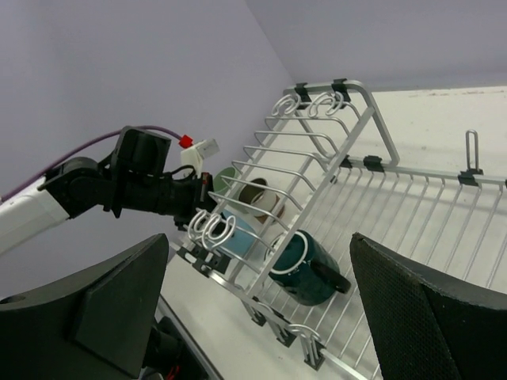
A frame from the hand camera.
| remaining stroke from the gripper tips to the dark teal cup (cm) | 10.5 |
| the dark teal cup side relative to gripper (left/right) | right |
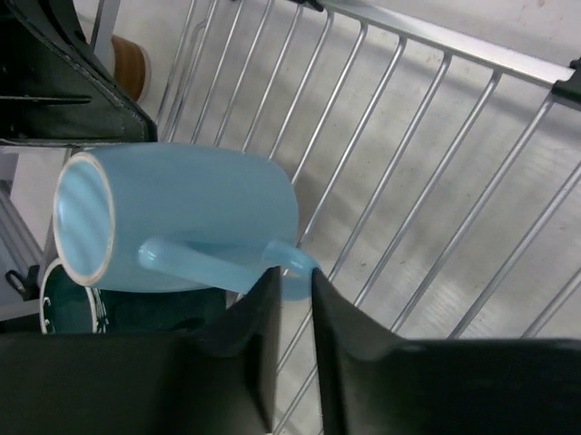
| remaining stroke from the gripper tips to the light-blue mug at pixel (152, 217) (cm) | 1.2 |
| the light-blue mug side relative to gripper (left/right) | left |
